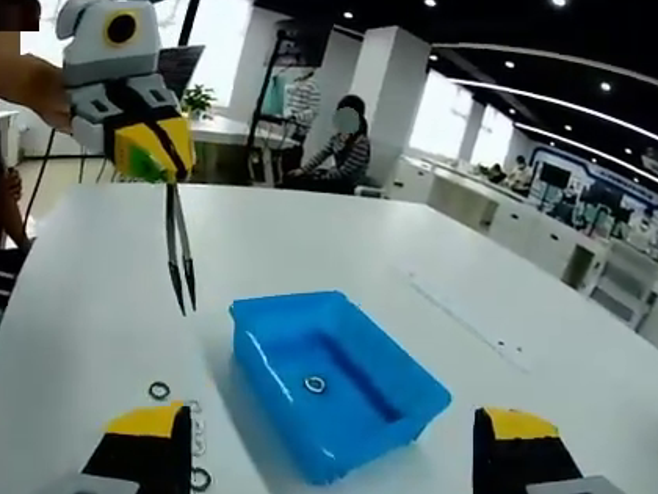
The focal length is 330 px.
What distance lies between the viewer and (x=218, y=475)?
17.0 cm

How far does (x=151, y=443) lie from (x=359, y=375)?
0.25m

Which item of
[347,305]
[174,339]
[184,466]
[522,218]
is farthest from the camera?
[522,218]

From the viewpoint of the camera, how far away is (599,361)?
0.42m

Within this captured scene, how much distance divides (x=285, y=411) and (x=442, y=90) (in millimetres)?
5972

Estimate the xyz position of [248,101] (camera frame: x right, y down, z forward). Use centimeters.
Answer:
(-110.5, -200.2, 412.8)

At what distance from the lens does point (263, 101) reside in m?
1.87

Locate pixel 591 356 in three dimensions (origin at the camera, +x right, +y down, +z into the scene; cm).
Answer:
(47.2, 19.1, 43.1)

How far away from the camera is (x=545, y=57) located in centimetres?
297.4

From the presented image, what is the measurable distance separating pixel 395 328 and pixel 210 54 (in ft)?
14.64

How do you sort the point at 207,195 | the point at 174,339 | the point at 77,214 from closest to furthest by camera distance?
the point at 174,339 → the point at 77,214 → the point at 207,195

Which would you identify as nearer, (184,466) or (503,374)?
(184,466)

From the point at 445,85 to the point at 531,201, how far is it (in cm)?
247.4

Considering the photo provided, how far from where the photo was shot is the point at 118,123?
15.8cm

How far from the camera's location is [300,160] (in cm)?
265.1

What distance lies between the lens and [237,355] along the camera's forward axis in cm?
27.9

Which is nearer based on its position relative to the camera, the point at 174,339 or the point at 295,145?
the point at 174,339

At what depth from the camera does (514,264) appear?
837 millimetres

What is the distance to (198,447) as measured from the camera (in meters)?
0.19

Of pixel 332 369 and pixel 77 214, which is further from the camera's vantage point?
pixel 77 214

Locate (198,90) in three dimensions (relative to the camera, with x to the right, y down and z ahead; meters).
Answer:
(-1.283, -1.550, 2.812)

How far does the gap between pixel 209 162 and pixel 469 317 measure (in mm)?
2929

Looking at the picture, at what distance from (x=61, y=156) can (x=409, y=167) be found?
427.6 cm
